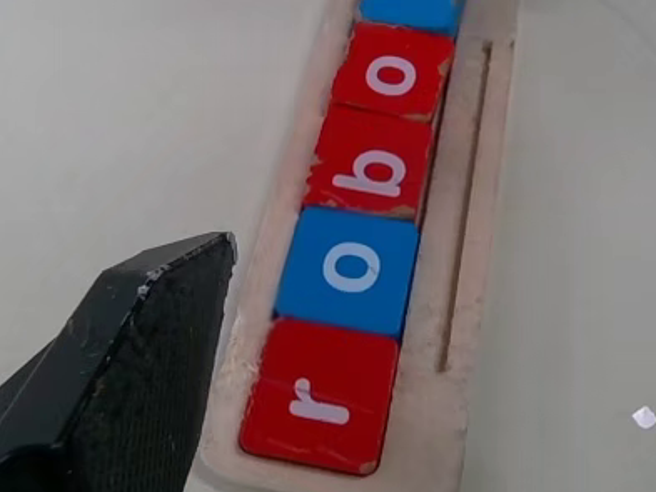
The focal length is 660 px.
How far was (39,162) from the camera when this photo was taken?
0.660 feet

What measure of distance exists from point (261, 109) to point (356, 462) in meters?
0.108

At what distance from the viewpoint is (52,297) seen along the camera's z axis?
0.599ft

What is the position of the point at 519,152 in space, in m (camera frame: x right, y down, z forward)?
(0.057, -0.028, 0.188)

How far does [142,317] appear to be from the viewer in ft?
0.243

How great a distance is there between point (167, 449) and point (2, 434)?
0.069 feet

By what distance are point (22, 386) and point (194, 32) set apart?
0.173 meters

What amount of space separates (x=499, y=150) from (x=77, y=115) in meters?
0.128

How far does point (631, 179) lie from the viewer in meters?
0.181

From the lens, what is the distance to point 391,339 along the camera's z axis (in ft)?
0.521

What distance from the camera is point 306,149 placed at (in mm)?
193

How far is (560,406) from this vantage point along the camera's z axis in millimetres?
157

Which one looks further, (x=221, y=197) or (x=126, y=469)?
(x=221, y=197)

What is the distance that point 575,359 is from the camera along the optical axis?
0.530ft

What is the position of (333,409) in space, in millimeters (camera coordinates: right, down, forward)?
(1, 37, 154)

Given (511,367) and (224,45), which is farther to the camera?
(224,45)

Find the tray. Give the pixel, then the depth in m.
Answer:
[476, 224], 0.177 m

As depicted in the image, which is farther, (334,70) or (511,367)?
(334,70)
